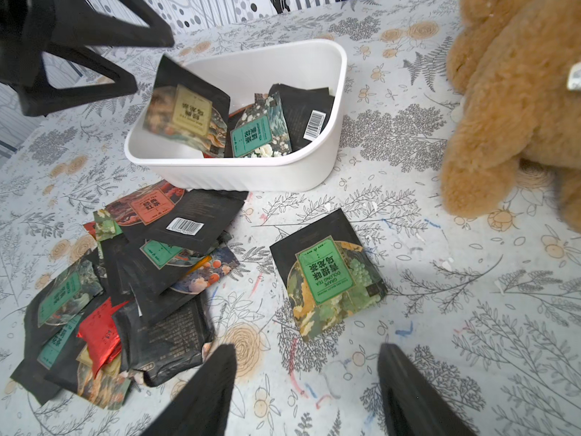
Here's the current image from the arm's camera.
Prompt: Hit the tea bag @ column 190, row 106 sideways toward the farthest side edge of the frame. Which way is that, right or left?
Response: Right.

Prompt: To spot the tea bag @ column 190, row 106 near the end of an edge-to-edge sweep of the photo, should the sweep begin at the right or left edge?
Response: Right.

